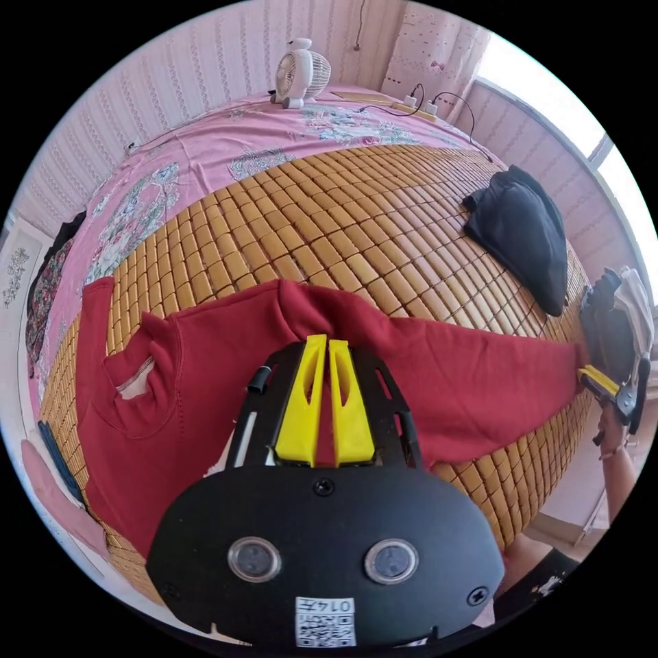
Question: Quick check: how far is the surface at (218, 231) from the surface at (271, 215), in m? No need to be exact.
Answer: It comes to 0.08 m.

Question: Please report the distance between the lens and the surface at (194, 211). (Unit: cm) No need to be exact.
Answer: About 22 cm from the camera.

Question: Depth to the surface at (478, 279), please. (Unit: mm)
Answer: The camera is 222 mm from the surface at (478, 279).

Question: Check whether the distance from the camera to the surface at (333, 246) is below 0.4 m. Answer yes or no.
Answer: yes

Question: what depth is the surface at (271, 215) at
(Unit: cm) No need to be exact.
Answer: Estimated at 22 cm.

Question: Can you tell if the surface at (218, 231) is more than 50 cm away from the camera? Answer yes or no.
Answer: no

